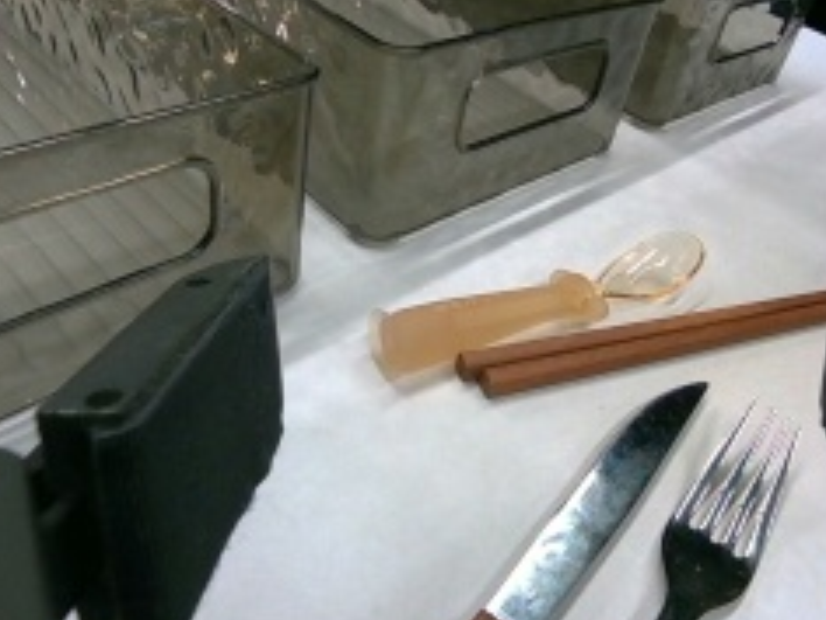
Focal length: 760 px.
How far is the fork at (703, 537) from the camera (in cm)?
19.4
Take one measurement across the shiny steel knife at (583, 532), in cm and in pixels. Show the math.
Real size ~ 1.5 cm
Endpoints: (557, 512), (604, 549)
Size in pixels = sqrt((604 - 557)**2 + (549 - 512)**2) = 60 px
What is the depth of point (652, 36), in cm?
36.6
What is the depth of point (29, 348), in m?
0.18
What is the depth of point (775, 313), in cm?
27.6
